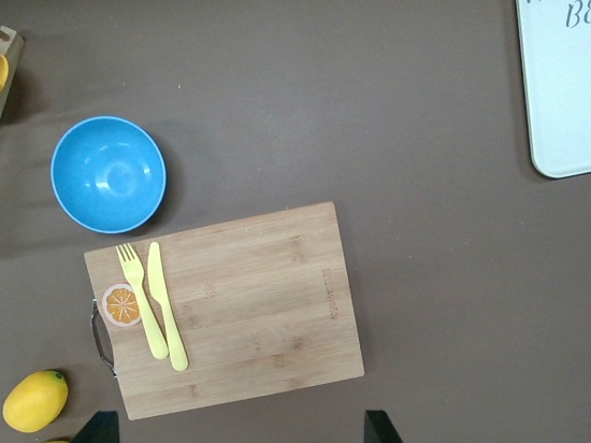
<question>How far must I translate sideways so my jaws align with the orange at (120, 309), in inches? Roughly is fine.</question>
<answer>7 inches to the left, roughly.</answer>
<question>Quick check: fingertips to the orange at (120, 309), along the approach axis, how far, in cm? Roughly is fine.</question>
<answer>Roughly 38 centimeters.</answer>
